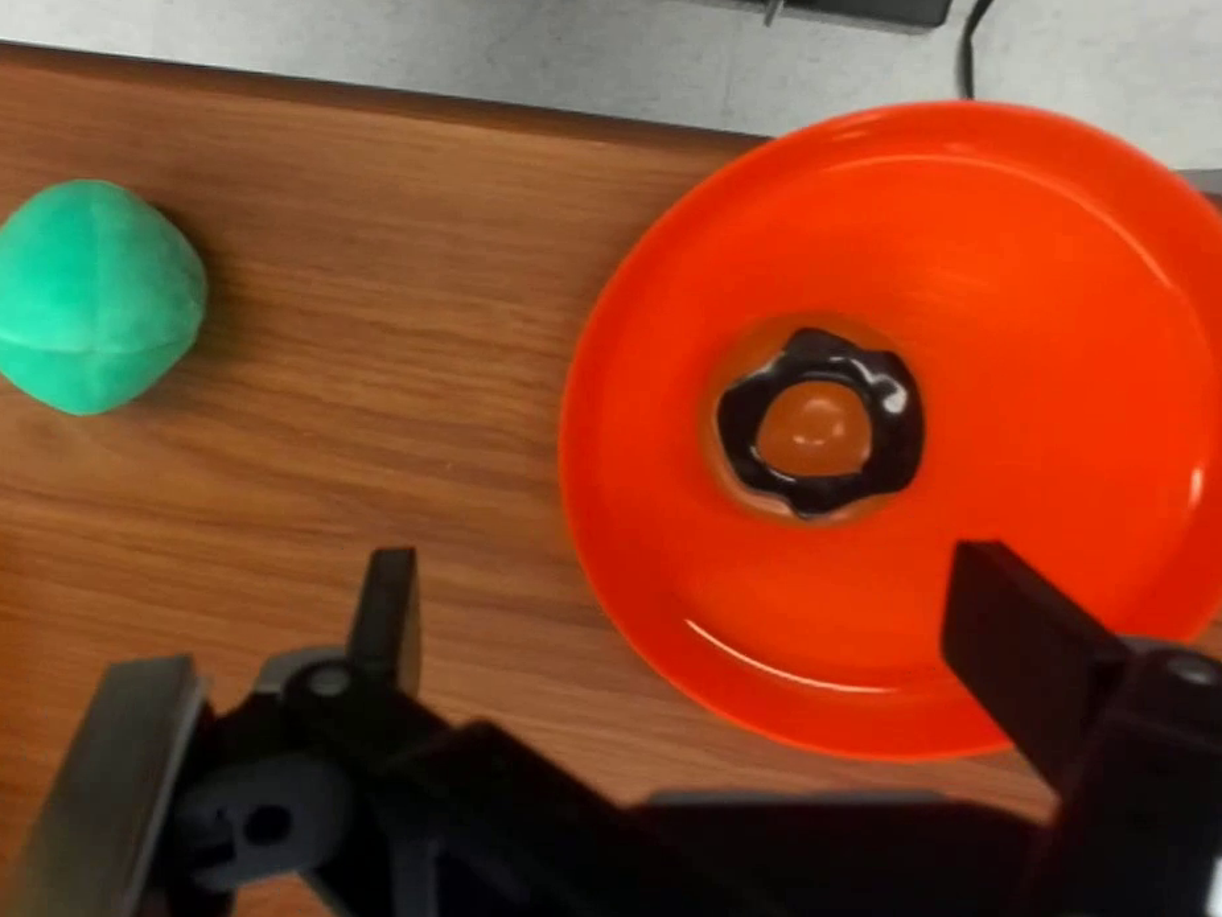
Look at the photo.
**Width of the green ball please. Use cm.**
6.1 cm.

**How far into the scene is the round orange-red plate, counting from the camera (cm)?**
26.5 cm.

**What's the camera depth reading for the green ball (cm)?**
25.1 cm.

